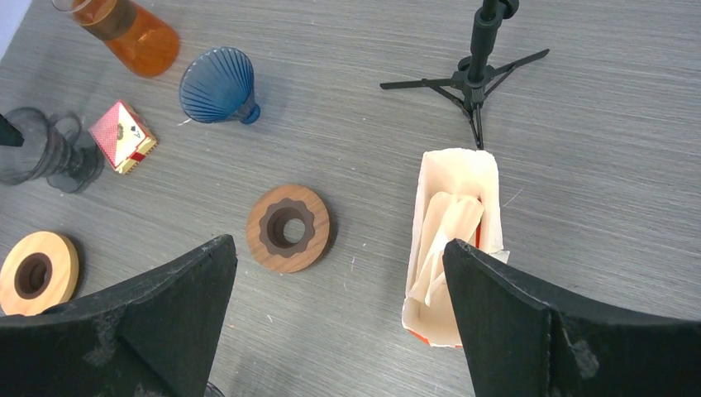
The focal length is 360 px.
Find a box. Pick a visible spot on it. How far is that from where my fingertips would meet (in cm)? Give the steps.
Where the fingertips would meet: pixel (338, 246), depth ≈ 14.9 cm
Box: pixel (122, 136), depth ≈ 49.5 cm
Ahead = object depth − fingertip depth = 49.5 − 14.9 = 34.6 cm
Right of the fingertips ≈ -30.9 cm
Down from the fingertips ≈ -11.1 cm
Distance = √(ahead² + right² + down²) = √(34.6² + (-30.9)² + (-11.1)²) = 47.7 cm
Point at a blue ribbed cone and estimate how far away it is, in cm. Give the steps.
Location: (217, 94)
Opposite edges: (219, 47), (219, 121)
Apparent span = 121 − 47 = 74 px
True span ≈ 8.4 cm
Depth = focal length × true span / apparent span = 360 × 8.4 / 74 = 40.9 cm
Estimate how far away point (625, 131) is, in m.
0.365
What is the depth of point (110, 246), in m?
0.483
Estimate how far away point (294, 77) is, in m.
0.475
